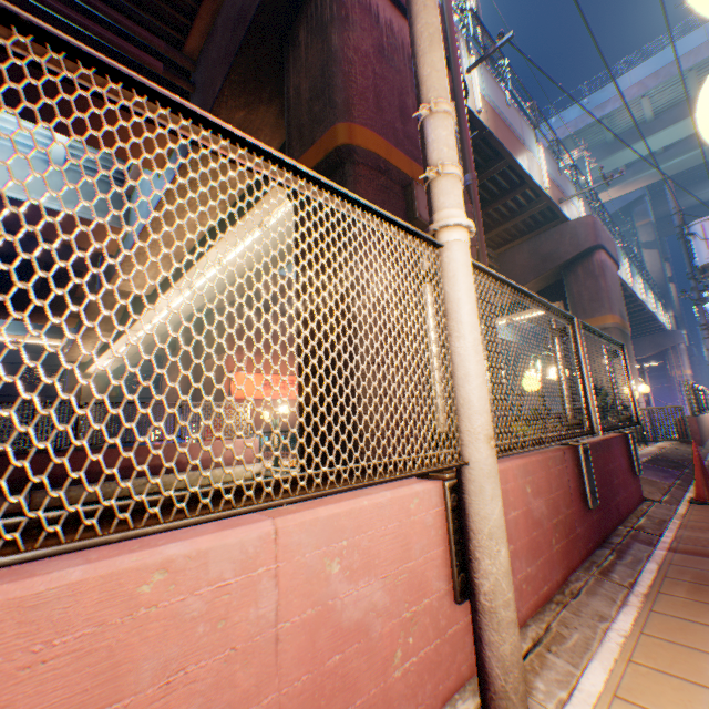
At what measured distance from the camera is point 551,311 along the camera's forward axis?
3230mm

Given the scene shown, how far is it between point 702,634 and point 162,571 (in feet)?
9.88

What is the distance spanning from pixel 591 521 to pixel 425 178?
3503 millimetres

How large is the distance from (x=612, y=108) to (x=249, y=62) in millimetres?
34312

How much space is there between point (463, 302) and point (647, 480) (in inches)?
261

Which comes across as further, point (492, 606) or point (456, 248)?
point (456, 248)

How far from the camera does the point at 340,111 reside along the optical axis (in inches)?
179

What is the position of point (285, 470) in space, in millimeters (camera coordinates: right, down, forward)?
(-2206, 3689, 11297)

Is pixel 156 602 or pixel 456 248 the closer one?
pixel 156 602

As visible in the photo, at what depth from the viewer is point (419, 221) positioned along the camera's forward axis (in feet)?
16.0

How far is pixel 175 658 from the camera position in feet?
3.14

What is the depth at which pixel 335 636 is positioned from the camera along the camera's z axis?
51.2 inches

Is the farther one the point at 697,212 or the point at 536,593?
the point at 697,212

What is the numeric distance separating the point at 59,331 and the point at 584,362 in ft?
94.3

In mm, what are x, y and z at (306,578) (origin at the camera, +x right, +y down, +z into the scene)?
(-172, 799, 1263)

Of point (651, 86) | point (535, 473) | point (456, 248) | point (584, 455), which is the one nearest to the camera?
point (456, 248)

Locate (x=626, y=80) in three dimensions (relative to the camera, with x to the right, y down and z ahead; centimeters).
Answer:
(2113, -2131, 2755)

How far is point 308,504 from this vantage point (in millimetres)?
1438

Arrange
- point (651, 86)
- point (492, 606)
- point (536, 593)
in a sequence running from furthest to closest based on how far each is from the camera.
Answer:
1. point (651, 86)
2. point (536, 593)
3. point (492, 606)

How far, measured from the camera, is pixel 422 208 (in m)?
4.95

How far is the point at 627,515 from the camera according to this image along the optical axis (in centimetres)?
438

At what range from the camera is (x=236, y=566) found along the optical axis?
1.11 m

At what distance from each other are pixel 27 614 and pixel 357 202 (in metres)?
1.61
